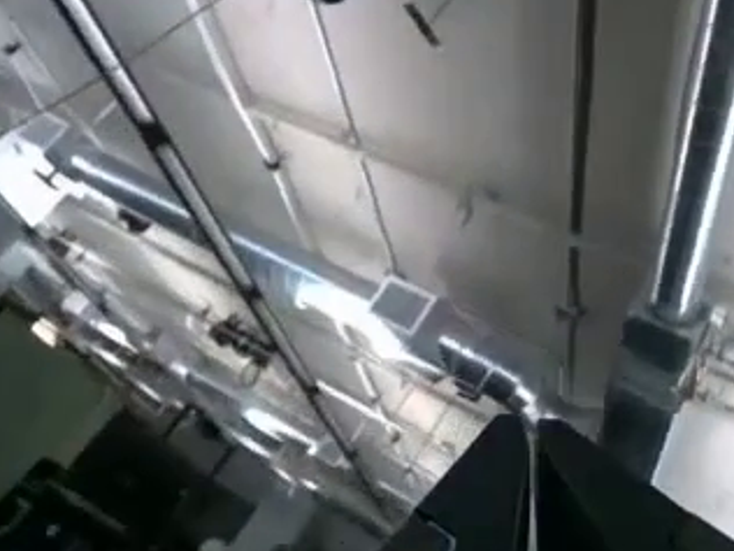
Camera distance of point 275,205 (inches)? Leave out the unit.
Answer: 182.4
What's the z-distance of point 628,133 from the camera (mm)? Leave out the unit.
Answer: 2838
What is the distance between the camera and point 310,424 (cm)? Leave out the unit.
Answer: 590.3
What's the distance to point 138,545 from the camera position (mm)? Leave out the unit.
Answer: 5535
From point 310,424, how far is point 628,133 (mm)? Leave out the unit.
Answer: 3794
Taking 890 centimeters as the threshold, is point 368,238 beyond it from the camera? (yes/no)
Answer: no
